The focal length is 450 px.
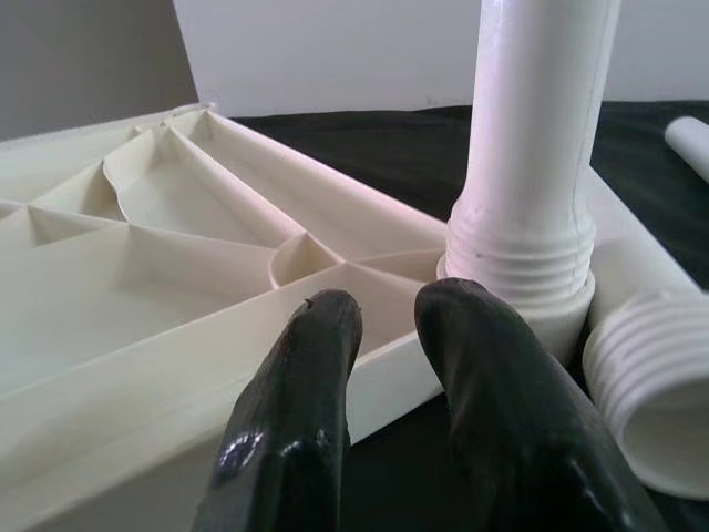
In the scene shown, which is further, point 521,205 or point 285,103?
point 285,103

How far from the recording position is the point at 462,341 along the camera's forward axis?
0.08 meters

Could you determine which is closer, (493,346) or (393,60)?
(493,346)

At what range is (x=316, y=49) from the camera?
488 mm

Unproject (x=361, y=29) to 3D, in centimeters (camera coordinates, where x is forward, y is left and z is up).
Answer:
(46.6, -0.9, 24.1)

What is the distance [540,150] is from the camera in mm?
125

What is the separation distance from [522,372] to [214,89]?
1.854ft

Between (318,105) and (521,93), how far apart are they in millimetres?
423

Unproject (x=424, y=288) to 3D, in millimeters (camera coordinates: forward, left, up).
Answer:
(96, -15, -6)

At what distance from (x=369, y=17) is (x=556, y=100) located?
0.40 metres

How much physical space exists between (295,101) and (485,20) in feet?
1.41

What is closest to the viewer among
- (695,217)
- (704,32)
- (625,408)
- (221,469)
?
(221,469)

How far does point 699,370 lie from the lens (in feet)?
0.36

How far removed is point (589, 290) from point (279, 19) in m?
0.46

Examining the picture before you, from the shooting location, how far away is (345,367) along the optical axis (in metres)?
0.07

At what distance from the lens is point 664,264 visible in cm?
15.4

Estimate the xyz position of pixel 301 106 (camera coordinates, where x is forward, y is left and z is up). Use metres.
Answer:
(0.520, 0.060, 0.178)

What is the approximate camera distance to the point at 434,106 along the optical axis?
1.562 ft

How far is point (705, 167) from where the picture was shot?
27.8 centimetres

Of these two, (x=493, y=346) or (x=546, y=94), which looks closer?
(x=493, y=346)

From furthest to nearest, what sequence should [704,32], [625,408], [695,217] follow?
1. [704,32]
2. [695,217]
3. [625,408]

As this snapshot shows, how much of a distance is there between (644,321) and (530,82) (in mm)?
74

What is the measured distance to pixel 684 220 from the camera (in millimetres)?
246
